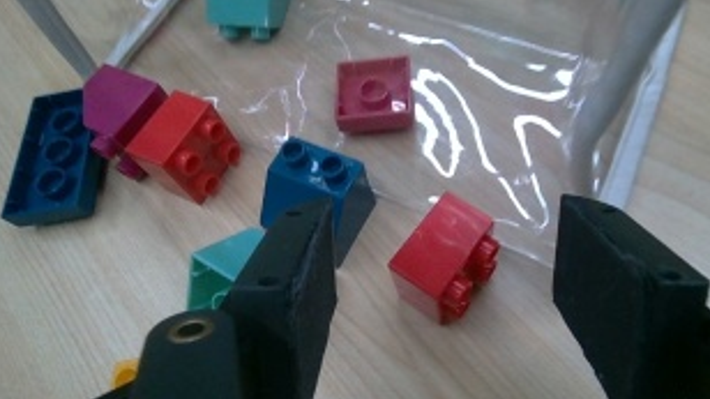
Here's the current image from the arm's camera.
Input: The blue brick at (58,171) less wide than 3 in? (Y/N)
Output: Y
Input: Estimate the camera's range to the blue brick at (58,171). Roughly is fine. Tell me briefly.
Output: Approximately 8 in.
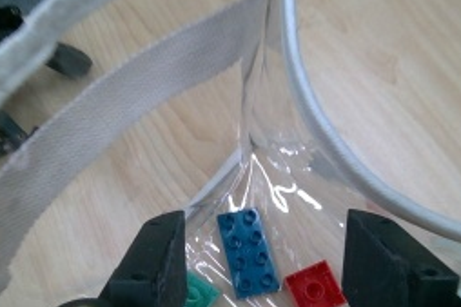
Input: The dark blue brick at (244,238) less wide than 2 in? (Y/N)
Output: Y
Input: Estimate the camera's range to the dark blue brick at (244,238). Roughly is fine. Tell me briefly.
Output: Approximately 11 in.
